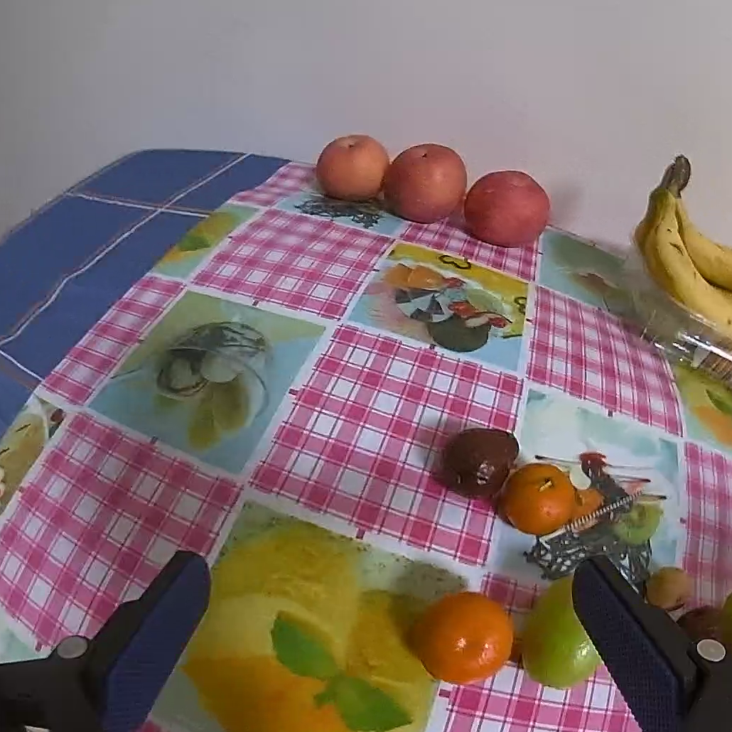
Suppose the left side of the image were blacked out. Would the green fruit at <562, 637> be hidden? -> No
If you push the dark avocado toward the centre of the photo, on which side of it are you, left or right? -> Right
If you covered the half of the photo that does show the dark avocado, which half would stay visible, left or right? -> Left
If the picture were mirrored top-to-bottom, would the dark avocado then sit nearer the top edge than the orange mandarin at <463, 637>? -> No
